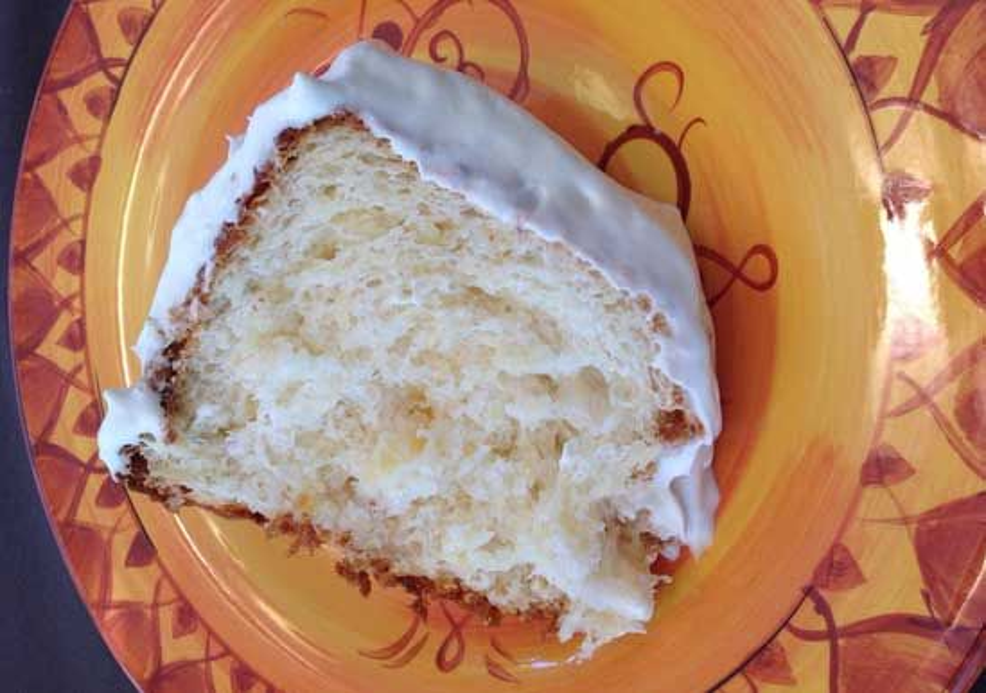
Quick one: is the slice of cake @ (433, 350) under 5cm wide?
no

